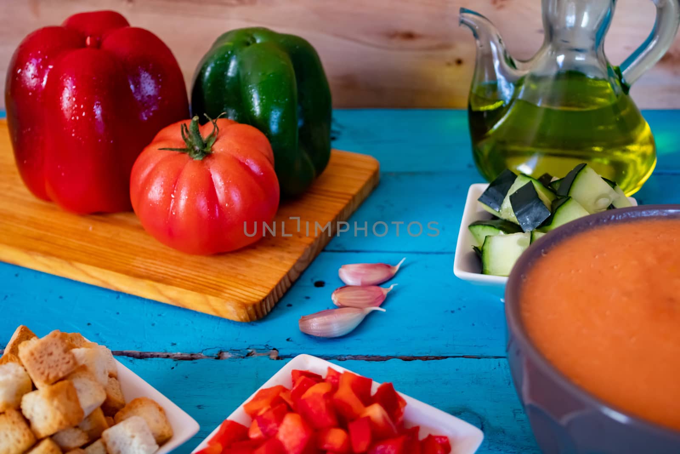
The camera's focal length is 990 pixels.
From where this photo was taken, how far away is the green bell pepper near (271,98)?
A) 29.8 cm B) 54.4 cm C) 99.2 cm D) 16.4 cm
-> B
how far apart the red bell pepper near (89,107) and the green bell pepper near (271,98)
A) 9.7 cm B) 19.4 cm
-> A
How far back from the lens is the spot at (46,243)?
A) 7.3 cm B) 14.2 cm C) 53.7 cm D) 27.6 cm
-> C
How far is the spot at (55,297) from where the picture was taken?
A) 51.0 cm B) 71.7 cm
-> A
When you look at this photo, can you tell me which of the two, the white square bowl near (467,240) or the bread cube near (52,408), is positioned farther away from the camera that took it?
A) the bread cube B) the white square bowl
-> B
Relative to the camera, is the spot at (214,4) nearer than the ripe tomato near (205,186)?
A) No B) Yes
-> A
